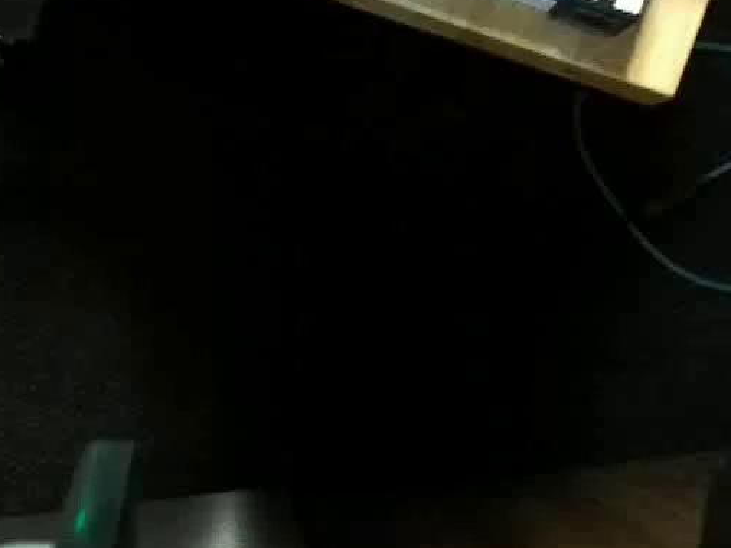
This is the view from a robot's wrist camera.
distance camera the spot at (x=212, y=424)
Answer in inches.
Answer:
approximately 49.6 inches
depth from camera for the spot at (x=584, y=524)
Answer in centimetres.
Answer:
approximately 102.0 centimetres
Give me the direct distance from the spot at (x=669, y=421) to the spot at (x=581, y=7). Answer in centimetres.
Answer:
approximately 86.9 centimetres
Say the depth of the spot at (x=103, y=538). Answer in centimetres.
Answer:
approximately 12.3 centimetres
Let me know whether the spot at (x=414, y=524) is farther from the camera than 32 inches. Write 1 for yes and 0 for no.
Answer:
1
